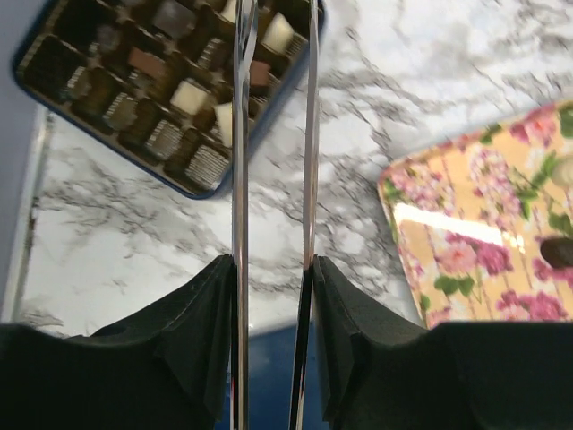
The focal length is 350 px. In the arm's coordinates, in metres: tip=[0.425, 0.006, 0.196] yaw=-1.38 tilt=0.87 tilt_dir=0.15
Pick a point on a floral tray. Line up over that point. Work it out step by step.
Floral tray: pixel (474, 203)
Spot straight below the gripper: (274, 237)
Error right in the image ≈ 0.187 m
Error up in the image ≈ 0.031 m
Image right, in the arm's axes = (cos(yaw), sin(yaw)) = (cos(-1.38), sin(-1.38)) = (0.190, -0.982)
Image up, in the arm's axes = (-sin(yaw), cos(yaw)) = (0.982, 0.190)
Move = error right × image right + error up × image up = 0.187 × (0.190, -0.982) + 0.031 × (0.982, 0.190) = (0.066, -0.178) m
New position = tip + move = (0.425, 0.006) + (0.066, -0.178) = (0.491, -0.172) m
Length of the move = √(0.066² + (-0.178)²) = 0.190 m
Lined up before moving (within 0.02 m)? 0.190 ≥ 0.02, so no
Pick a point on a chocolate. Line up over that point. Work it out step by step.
Chocolate: pixel (144, 62)
Spot straight below the gripper: (274, 237)
Error right in the image ≈ -0.102 m
Error up in the image ≈ 0.143 m
Image right, in the arm's axes = (cos(yaw), sin(yaw)) = (cos(-1.38), sin(-1.38)) = (0.190, -0.982)
Image up, in the arm's axes = (-sin(yaw), cos(yaw)) = (0.982, 0.190)
Move = error right × image right + error up × image up = -0.102 × (0.190, -0.982) + 0.143 × (0.982, 0.190) = (0.121, 0.127) m
New position = tip + move = (0.425, 0.006) + (0.121, 0.127) = (0.546, 0.133) m
Length of the move = √(0.121² + 0.127²) = 0.175 m
Lined up before moving (within 0.02 m)? 0.175 ≥ 0.02, so no
